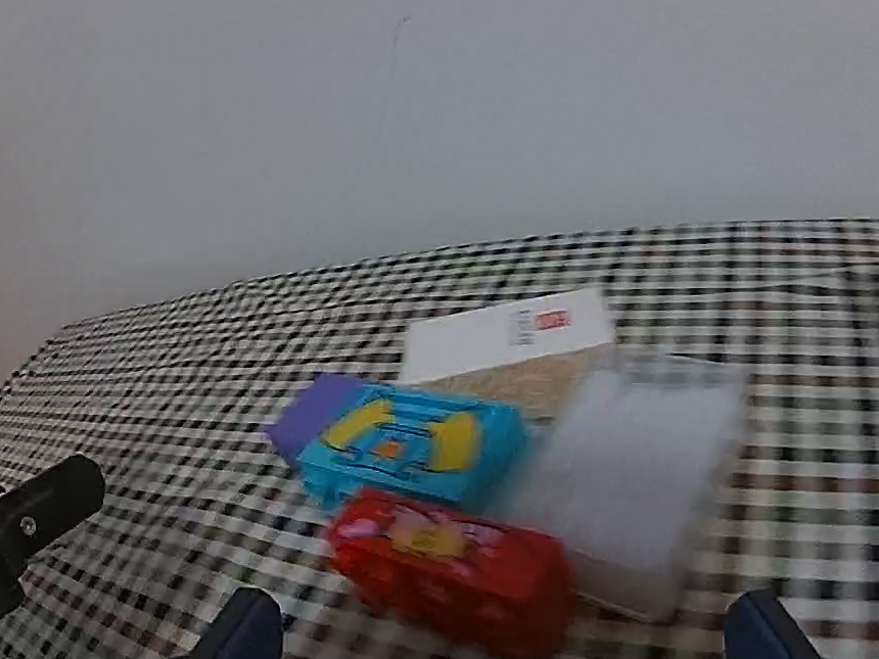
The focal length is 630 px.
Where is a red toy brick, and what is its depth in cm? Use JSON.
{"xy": [457, 562], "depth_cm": 15.4}
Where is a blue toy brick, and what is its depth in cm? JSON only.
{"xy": [413, 452], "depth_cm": 19.3}
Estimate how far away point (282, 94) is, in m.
0.324
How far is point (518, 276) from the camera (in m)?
0.322
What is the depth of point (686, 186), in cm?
29.9
